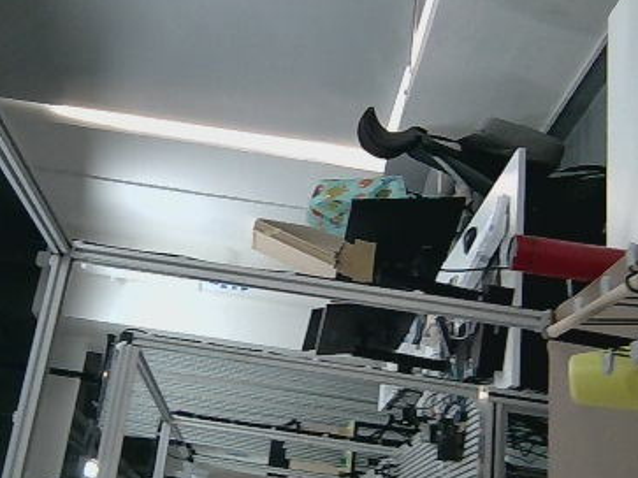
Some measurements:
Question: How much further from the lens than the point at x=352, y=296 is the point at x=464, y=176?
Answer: 3.8 ft

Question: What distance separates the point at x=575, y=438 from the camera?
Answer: 4.3 ft

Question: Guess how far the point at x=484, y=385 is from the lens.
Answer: 6.7 ft

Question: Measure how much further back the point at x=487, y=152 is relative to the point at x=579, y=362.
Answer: 5.5 ft

